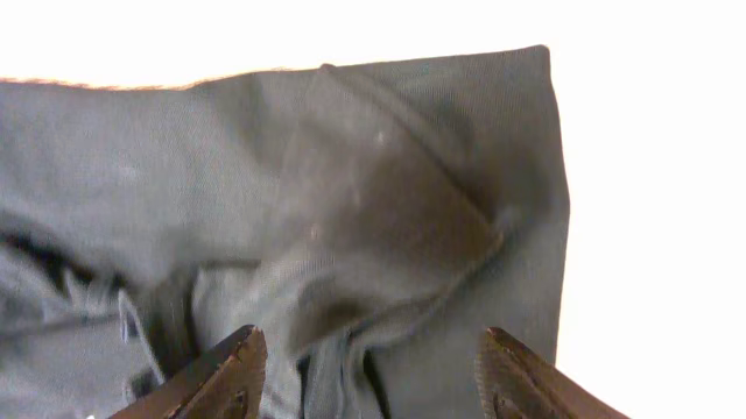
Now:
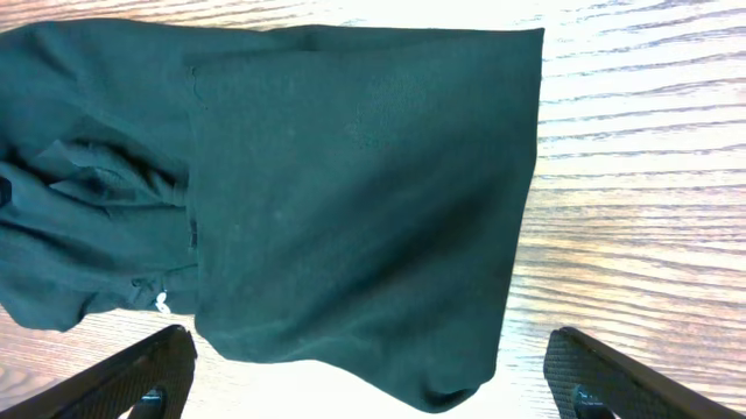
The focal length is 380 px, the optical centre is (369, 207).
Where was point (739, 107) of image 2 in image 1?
out of view
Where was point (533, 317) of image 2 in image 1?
hidden
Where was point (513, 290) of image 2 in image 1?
hidden
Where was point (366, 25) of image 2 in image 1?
[296, 61]
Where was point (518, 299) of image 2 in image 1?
hidden
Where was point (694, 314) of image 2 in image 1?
out of view
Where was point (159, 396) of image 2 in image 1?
on the gripper
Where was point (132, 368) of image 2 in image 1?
on the gripper
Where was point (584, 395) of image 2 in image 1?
on the gripper
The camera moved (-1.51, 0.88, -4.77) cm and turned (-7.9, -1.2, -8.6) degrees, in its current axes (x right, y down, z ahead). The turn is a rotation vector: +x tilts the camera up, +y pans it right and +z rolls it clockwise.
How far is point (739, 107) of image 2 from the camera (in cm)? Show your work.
In image 1: out of view, so can't triangulate
Depth ≈ 16.9 cm
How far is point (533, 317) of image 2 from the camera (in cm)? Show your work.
In image 1: hidden, so can't triangulate
Depth ≈ 21.9 cm
